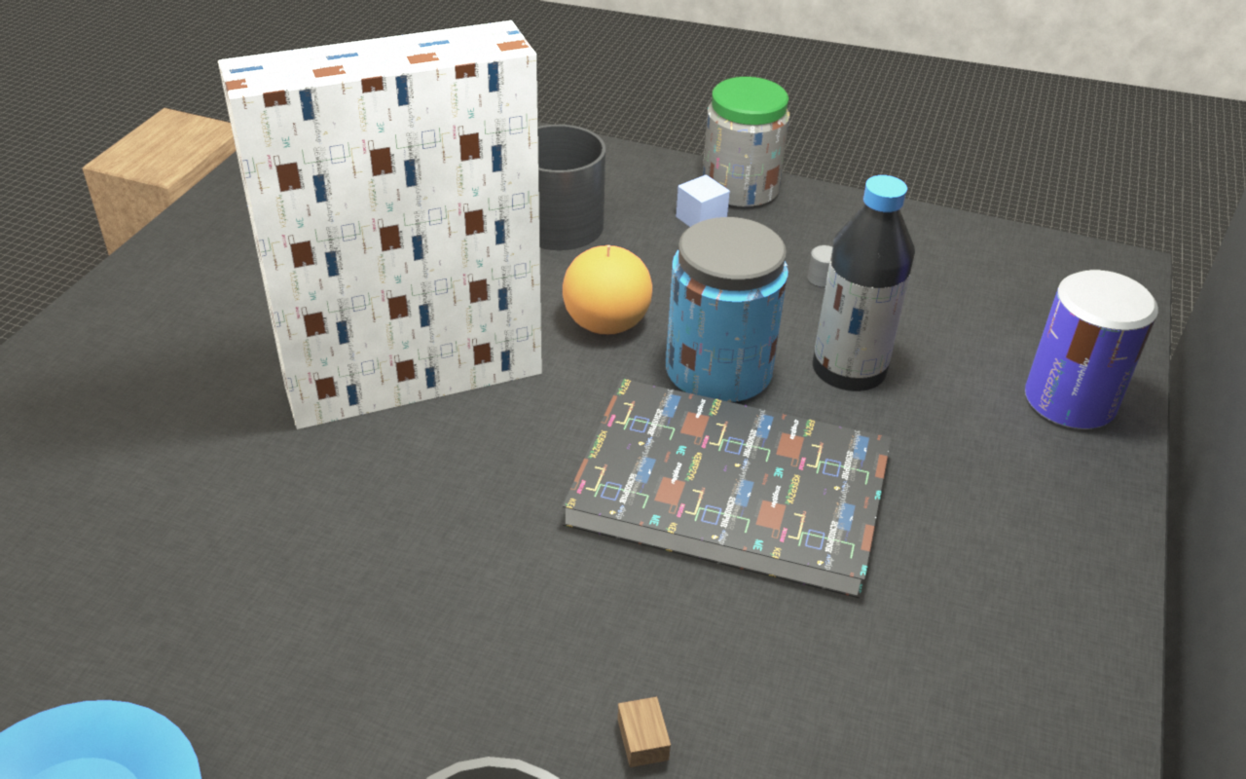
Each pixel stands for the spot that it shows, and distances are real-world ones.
Operator: How far are the spot at pixel x=449, y=494 and the spot at pixel x=701, y=136 from each other? Roughly is fine.
Robot: Approx. 2432 mm.
Operator: Next, the distance between the cube at x=701, y=201 and the jar at x=747, y=139. Roughly is fine.
Robot: Approx. 73 mm.
Operator: Please give distance of the can at x=1090, y=349 from the spot at pixel x=489, y=332. Roughly is fine.
Robot: Approx. 463 mm.
